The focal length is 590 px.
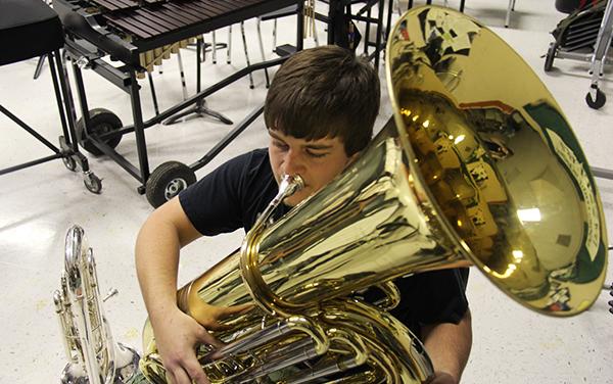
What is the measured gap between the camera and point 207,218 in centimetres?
116

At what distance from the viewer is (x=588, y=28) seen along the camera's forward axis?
3.62m

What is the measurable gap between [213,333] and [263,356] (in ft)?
0.31

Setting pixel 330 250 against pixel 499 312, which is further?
pixel 499 312

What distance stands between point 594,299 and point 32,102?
10.2 ft

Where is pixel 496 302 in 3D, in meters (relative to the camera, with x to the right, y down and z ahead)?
(0.66, 0.39, 2.04)

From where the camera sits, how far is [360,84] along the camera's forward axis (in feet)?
3.19

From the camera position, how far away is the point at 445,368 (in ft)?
3.19

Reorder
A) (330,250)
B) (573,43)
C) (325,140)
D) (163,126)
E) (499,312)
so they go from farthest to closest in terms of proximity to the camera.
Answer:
(573,43), (163,126), (499,312), (325,140), (330,250)

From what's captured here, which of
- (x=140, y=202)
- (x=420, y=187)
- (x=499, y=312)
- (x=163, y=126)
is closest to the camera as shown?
(x=420, y=187)

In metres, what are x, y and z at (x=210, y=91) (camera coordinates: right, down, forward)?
(-0.46, -0.48, 2.81)

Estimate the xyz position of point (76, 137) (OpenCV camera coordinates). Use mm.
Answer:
(-980, -233, 2500)

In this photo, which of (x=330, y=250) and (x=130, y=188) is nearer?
(x=330, y=250)

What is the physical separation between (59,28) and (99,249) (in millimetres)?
824

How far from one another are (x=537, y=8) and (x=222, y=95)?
2962mm

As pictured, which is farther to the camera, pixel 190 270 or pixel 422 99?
pixel 190 270

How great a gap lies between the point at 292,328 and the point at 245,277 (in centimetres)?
10

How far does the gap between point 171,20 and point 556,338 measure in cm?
171

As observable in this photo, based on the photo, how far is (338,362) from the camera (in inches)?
35.5

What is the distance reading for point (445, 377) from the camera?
934 mm

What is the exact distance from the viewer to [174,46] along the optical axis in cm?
257

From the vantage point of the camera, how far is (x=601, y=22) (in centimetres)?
351

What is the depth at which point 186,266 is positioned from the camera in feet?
7.07
